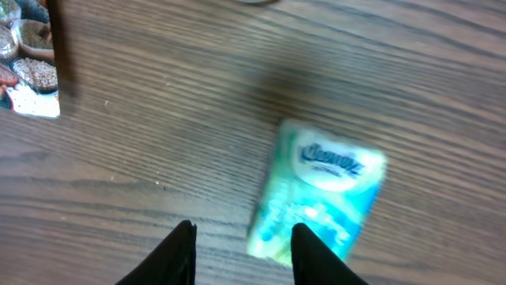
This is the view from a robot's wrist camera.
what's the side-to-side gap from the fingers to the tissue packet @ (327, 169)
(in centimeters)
4.1 cm right
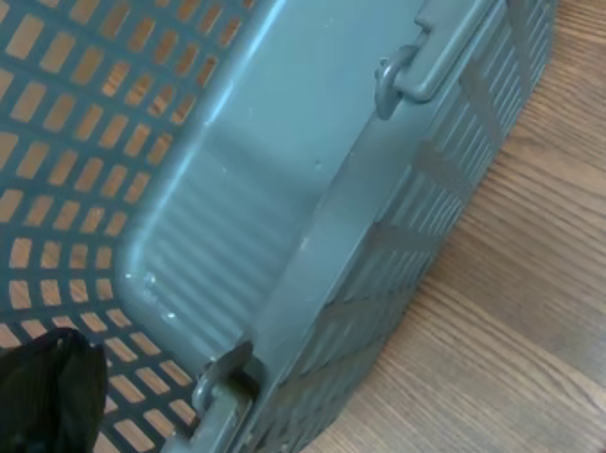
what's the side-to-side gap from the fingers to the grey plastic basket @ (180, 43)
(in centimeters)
14.4 cm left
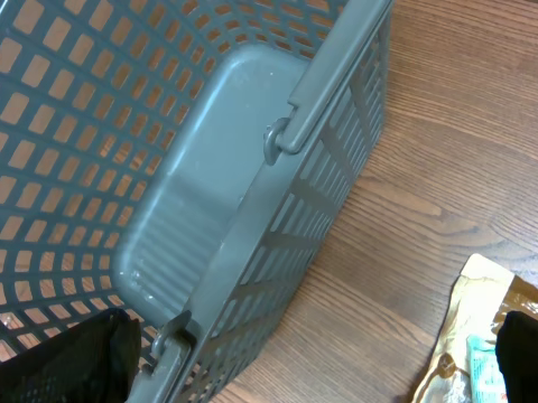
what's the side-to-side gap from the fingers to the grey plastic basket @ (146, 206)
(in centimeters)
20.8 cm left
